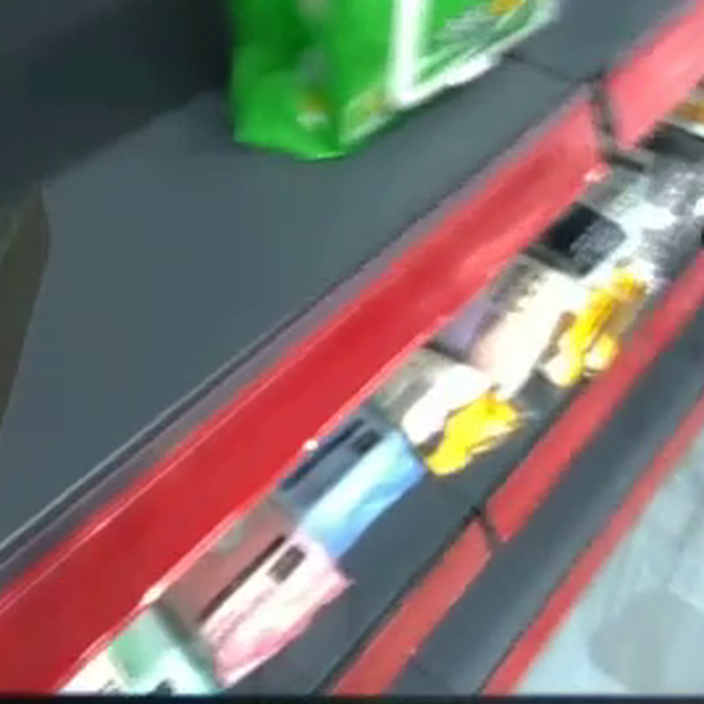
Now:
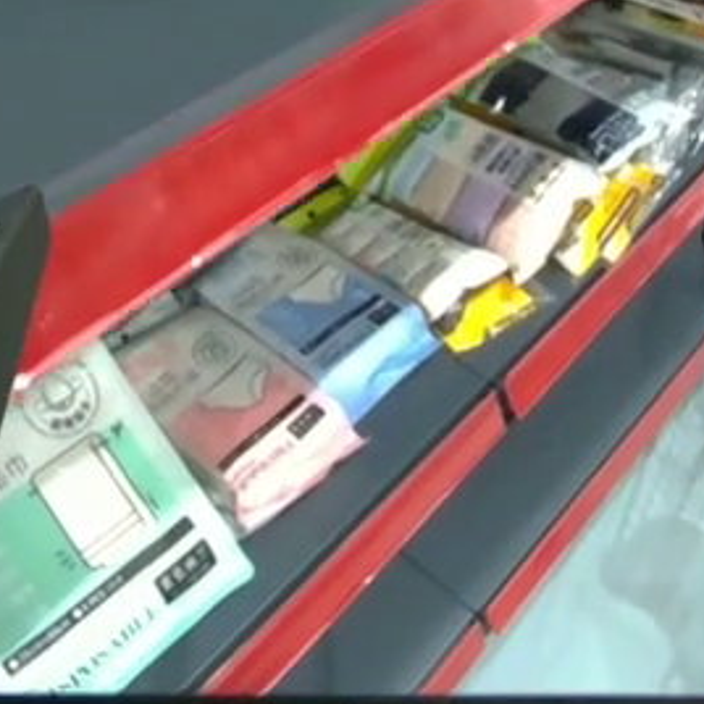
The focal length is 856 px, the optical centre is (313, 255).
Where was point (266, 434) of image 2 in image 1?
[246, 581]
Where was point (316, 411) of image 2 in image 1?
[296, 553]
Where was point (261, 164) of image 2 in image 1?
[225, 472]
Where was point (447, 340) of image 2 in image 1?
[431, 463]
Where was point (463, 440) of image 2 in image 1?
[447, 570]
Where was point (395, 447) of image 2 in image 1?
[377, 586]
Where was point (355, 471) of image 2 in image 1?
[337, 615]
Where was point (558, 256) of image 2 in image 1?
[542, 367]
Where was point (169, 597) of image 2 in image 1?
out of view
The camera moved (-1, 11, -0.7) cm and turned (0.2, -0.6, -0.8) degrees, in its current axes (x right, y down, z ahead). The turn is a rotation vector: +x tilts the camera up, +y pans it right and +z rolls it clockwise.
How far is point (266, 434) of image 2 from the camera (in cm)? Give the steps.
Same point in image 1: (246, 581)
Lens distortion: small
With the camera's turn undone = (246, 581) rotated by (-0.2, 0.6, 0.8) degrees = (250, 583)
Shift in y = 583 − 434 = 149 px
Pixels from centre = 583 − 255 = 328 px
Depth = (focal length × move down − pixels from centre × move ahead) ÷ shift = (856 × 11 − 328 × (-0.7)) ÷ 149 = (9416 − (-229.6)) ÷ 149 = 9645.6 ÷ 149 = 64.7 cm
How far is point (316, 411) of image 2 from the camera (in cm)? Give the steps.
Same point in image 1: (296, 553)
Lens distortion: small
With the camera's turn undone = (296, 553) rotated by (-0.2, 0.6, 0.8) degrees = (301, 556)
Shift in y = 556 − 411 = 145 px
Pixels from centre = 556 − 255 = 301 px
Depth = (focal length × move down − pixels from centre × move ahead) ÷ shift = (856 × 11 − 301 × (-0.7)) ÷ 145 = (9416 − (-210.7)) ÷ 145 = 9626.7 ÷ 145 = 66.4 cm
